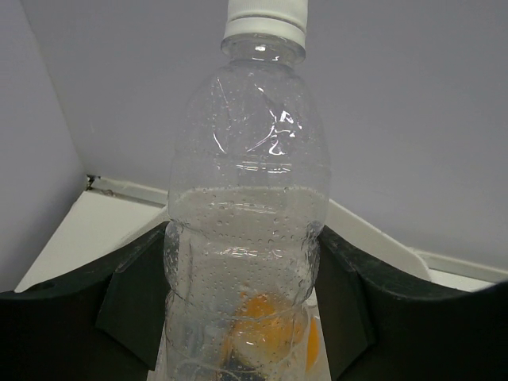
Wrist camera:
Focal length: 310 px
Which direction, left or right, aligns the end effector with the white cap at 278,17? Right for the white cap at 278,17.
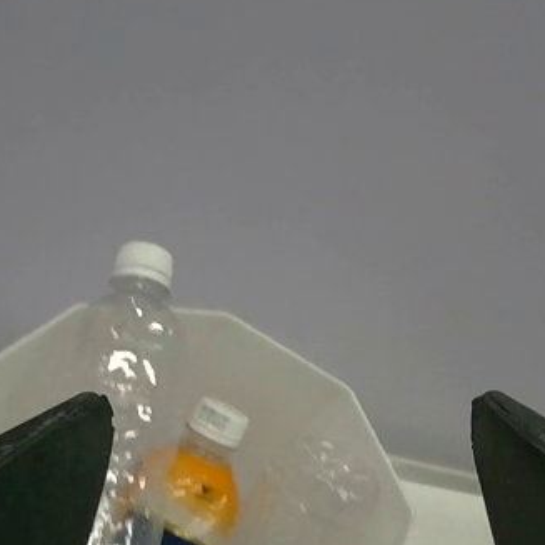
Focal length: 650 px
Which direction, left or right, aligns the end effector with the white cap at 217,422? Left for the white cap at 217,422.
